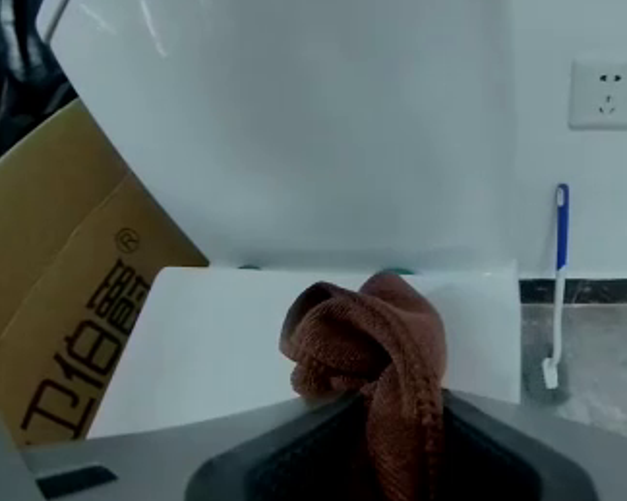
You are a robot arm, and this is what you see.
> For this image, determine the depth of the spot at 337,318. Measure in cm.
Estimated at 11.5 centimetres.
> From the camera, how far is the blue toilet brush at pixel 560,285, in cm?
About 33.7 centimetres from the camera.
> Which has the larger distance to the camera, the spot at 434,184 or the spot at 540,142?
That would be the spot at 540,142.
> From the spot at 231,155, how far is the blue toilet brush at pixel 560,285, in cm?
About 46.2 centimetres apart.
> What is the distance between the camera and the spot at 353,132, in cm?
Close to 15.6 centimetres.
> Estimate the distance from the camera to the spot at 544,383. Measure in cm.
About 38.3 centimetres.
